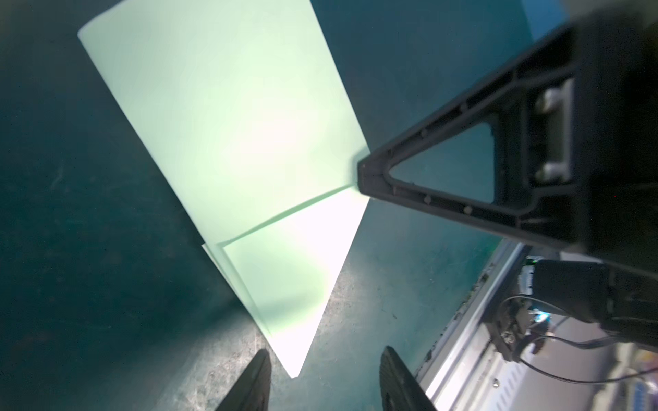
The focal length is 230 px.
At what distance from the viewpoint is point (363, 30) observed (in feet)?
0.653

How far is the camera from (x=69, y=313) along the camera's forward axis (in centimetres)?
10.9

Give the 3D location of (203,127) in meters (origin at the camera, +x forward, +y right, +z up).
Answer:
(0.107, -0.057, 0.038)

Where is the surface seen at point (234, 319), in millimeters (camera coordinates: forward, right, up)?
(143, -56, -60)

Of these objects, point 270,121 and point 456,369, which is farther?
point 456,369

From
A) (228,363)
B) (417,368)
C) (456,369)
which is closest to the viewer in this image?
(228,363)

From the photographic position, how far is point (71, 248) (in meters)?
0.111

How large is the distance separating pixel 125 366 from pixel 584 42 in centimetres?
21.7

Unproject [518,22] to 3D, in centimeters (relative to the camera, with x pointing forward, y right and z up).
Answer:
(33.1, 27.8, 26.0)

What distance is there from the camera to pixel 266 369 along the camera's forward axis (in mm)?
83

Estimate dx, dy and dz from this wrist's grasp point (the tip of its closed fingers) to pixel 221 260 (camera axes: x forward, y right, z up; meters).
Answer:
(0.025, -0.053, 0.029)

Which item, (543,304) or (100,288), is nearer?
(100,288)

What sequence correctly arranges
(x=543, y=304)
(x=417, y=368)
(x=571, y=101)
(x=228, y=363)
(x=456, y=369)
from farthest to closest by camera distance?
(x=543, y=304), (x=456, y=369), (x=417, y=368), (x=228, y=363), (x=571, y=101)

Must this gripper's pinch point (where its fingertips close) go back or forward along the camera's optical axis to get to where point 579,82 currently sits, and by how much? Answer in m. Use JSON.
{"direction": "back", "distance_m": 0.029}

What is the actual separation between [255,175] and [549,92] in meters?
0.113

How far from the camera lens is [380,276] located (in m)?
0.196

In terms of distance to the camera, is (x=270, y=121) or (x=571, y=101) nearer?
(x=571, y=101)

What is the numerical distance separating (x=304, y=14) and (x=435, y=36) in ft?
0.669

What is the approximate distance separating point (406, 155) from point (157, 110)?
0.373ft

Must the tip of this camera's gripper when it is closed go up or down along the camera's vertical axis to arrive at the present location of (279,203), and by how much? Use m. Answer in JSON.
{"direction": "up", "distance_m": 0.057}

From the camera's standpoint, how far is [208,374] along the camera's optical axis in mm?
135

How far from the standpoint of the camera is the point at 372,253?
19.3cm

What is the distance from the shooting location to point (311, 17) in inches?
4.35

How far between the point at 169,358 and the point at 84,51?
155 millimetres

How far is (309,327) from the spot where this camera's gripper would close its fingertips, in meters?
0.046

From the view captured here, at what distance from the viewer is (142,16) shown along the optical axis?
0.097 meters
